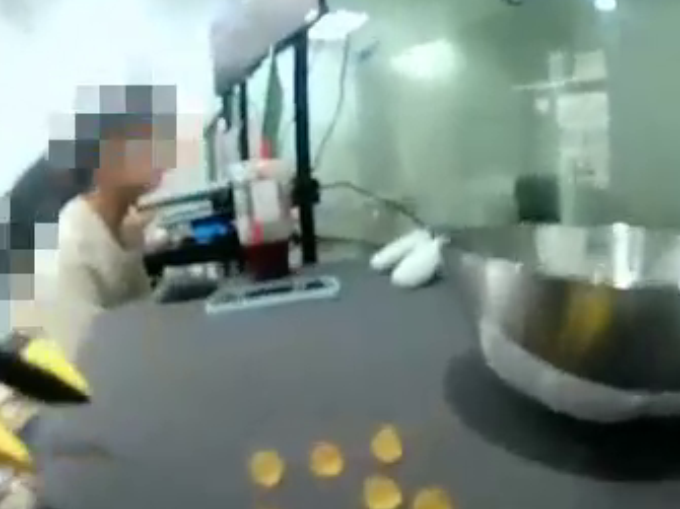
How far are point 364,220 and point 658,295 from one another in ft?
3.971

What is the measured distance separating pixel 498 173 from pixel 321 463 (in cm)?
74.3

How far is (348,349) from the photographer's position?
336 millimetres

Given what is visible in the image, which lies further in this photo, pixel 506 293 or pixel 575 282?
pixel 506 293

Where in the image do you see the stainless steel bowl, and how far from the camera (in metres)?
(630, 315), 0.117 metres

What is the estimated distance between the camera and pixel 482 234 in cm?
27.2

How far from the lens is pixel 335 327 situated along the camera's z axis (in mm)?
400

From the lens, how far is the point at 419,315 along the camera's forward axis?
0.407 metres

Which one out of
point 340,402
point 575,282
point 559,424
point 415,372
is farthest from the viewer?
point 415,372

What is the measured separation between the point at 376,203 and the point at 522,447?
1.084 m

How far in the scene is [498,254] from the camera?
26.4 centimetres

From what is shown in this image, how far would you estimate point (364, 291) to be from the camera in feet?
1.748

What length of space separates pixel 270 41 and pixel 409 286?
1.951 feet

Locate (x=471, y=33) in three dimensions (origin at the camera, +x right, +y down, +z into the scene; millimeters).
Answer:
(250, -483, 790)

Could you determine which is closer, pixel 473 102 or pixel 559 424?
pixel 559 424

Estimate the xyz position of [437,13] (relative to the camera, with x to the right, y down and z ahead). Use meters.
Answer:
(0.194, -0.578, 0.869)

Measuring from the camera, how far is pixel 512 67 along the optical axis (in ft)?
2.349

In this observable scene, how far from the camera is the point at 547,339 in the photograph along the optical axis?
14.5 cm
